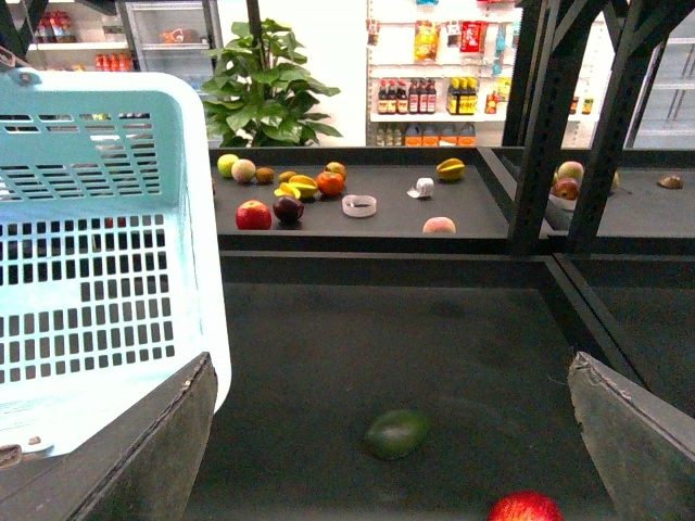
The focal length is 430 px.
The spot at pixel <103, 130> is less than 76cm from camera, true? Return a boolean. true
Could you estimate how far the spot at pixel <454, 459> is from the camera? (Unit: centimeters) around 56.1cm
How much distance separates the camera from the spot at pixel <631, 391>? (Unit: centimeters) around 8.2cm
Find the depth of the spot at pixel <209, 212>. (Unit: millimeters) around 306mm
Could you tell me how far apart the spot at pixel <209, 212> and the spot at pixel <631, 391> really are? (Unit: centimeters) around 27.8cm
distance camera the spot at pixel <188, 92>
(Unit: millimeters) around 326mm
